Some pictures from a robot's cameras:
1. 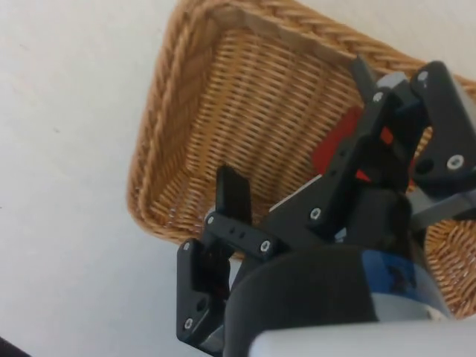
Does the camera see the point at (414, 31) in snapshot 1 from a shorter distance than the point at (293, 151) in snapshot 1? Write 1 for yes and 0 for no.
1
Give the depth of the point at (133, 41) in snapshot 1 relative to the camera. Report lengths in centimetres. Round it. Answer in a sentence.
The point at (133, 41) in snapshot 1 sits 32 centimeters from the camera.
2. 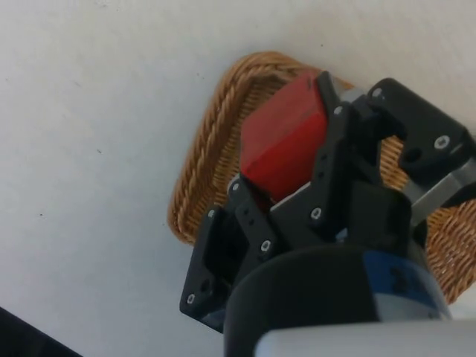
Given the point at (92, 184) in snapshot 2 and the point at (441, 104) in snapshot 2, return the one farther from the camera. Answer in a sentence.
Comparing the point at (92, 184) in snapshot 2 with the point at (441, 104) in snapshot 2, the object at greater depth is the point at (92, 184) in snapshot 2.
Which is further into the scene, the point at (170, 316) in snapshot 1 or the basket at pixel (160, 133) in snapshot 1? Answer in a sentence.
For the point at (170, 316) in snapshot 1 versus the basket at pixel (160, 133) in snapshot 1, the deeper object is the point at (170, 316) in snapshot 1.
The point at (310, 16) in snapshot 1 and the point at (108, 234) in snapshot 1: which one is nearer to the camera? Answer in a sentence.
Between the point at (108, 234) in snapshot 1 and the point at (310, 16) in snapshot 1, the nearer to the camera turns out to be the point at (310, 16) in snapshot 1.
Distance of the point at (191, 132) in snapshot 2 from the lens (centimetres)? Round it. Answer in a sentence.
The point at (191, 132) in snapshot 2 has a depth from the camera of 41 centimeters.
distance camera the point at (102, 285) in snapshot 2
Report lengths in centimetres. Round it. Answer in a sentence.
Judging by eye, the point at (102, 285) in snapshot 2 is 55 centimeters from the camera.
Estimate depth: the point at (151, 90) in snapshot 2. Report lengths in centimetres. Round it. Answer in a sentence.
The depth of the point at (151, 90) in snapshot 2 is 38 centimeters.
